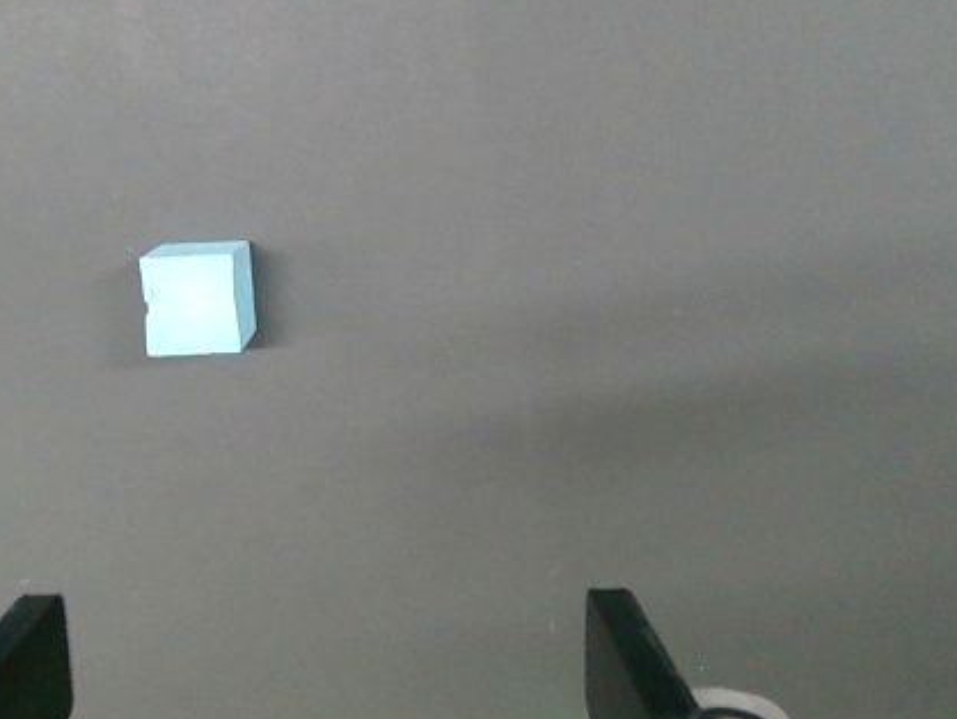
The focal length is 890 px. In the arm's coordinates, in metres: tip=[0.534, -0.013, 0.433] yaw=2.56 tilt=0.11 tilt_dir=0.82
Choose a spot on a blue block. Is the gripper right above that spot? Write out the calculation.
Blue block: at (193, 282)
Spot straight below the gripper: (384, 277)
Gap right in the picture ≈ -0.113 m
Gap up in the picture ≈ 0.008 m
Picture right, in the arm's axes = (cos(yaw), sin(yaw)) = (cos(2.56), sin(2.56)) = (-0.836, 0.549)
Picture up, in the arm's axes = (-sin(yaw), cos(yaw)) = (-0.549, -0.836)
Move = gap right × picture right + gap up × picture up = -0.113 × (-0.836, 0.549) + 0.008 × (-0.549, -0.836) = (0.090, -0.069) m
Goal = tip + move = (0.534, -0.013) + (0.090, -0.069) = (0.624, -0.082) m
Distance to move = √(0.090² + (-0.069)²) = 0.113 m
Lined up (within 0.02 m)? 0.113 ≥ 0.02, so no
